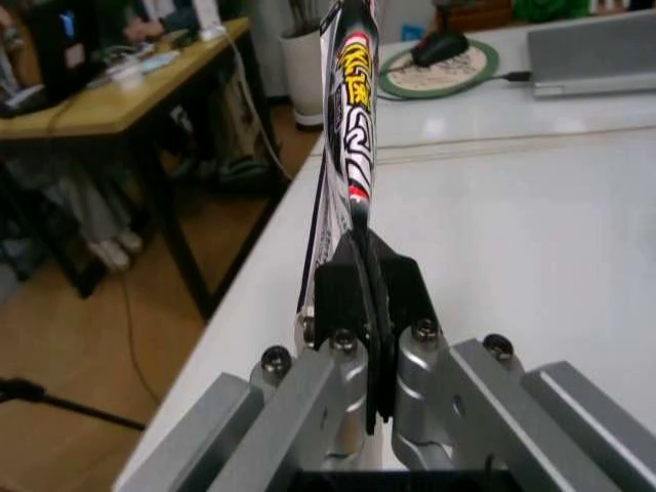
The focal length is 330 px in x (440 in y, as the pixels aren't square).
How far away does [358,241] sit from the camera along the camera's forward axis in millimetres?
128

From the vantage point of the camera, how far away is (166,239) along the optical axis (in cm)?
118.2

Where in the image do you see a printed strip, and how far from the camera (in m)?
(354, 123), 0.135 m

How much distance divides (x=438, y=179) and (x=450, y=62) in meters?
0.293

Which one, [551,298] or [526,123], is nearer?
[551,298]

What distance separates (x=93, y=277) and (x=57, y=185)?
39.7cm

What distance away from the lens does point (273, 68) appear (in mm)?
2734

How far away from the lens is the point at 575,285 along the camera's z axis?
10.84 inches

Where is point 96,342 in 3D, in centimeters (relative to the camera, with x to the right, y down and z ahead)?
(-104.5, 32.3, 151.5)

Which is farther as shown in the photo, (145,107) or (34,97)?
(34,97)

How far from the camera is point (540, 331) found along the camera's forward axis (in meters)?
0.257

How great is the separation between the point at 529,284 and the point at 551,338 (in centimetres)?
4.4

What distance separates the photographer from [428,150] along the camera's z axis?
1.467 ft

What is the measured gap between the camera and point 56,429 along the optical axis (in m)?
1.266

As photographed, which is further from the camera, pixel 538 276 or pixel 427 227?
pixel 427 227

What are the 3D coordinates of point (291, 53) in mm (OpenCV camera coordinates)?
(-204, -933, 2102)

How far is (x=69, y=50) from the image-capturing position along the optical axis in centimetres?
125.1

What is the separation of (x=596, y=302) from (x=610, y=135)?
0.213 m
